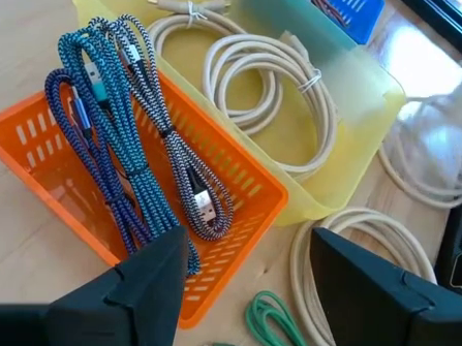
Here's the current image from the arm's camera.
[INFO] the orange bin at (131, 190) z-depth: 218 mm
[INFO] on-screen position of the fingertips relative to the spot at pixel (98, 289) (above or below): above
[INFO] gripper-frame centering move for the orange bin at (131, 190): 66 mm left; 24 mm down
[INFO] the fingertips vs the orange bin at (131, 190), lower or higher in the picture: lower
